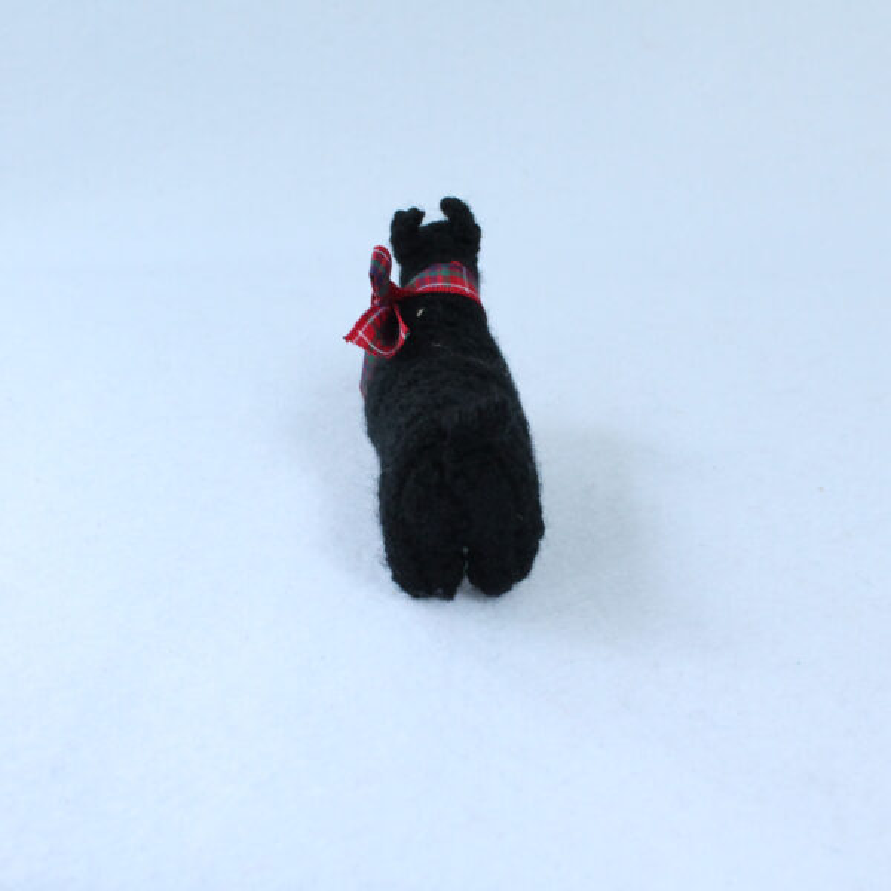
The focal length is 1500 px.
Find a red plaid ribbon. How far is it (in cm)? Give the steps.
Location: (389, 296)
Edges: (345, 339), (459, 263)
Apparent size = √((459 - 345)² + (339 - 263)²) = 137 px
Real size ≈ 3.9 cm
Depth = focal length × real size / apparent size = 1500 × 3.9 / 137 = 42.7 cm
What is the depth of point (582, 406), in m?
0.497
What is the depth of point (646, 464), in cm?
46.5
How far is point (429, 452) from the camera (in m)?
0.384
